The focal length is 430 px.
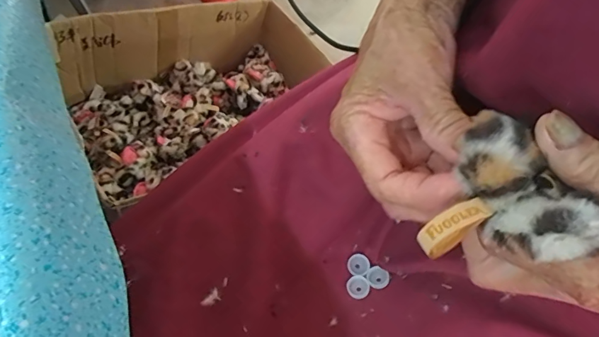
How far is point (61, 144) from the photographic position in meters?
0.183

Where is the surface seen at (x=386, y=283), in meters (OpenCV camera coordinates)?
(0.064, 0.085, 0.316)

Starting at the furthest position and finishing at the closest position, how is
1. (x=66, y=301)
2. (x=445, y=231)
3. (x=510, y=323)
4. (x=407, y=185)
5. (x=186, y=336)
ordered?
(x=186, y=336) → (x=510, y=323) → (x=407, y=185) → (x=445, y=231) → (x=66, y=301)

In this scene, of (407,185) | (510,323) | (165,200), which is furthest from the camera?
(165,200)

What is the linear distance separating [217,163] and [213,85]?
0.636 meters

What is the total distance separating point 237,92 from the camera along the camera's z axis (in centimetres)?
91.3

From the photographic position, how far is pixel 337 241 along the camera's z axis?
0.327 metres

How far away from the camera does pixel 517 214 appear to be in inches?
6.64

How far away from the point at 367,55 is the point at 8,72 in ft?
0.558

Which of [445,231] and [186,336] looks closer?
[445,231]

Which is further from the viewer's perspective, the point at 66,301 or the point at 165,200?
the point at 165,200

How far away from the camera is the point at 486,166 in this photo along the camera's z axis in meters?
0.181

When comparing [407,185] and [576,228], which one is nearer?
[576,228]

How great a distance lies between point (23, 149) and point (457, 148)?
187 mm

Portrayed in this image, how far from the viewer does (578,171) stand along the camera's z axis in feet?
0.584

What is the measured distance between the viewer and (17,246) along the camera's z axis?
14.2cm

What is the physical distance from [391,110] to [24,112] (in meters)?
0.171

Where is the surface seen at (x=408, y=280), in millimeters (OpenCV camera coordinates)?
(79, 81, 308)

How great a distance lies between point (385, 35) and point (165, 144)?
66.1 cm

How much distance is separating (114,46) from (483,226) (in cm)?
83.0

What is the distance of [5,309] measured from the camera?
5.17 inches

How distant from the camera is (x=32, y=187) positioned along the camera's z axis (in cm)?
15.7

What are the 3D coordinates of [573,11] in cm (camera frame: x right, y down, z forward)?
(10.3, -5.9, 16.0)
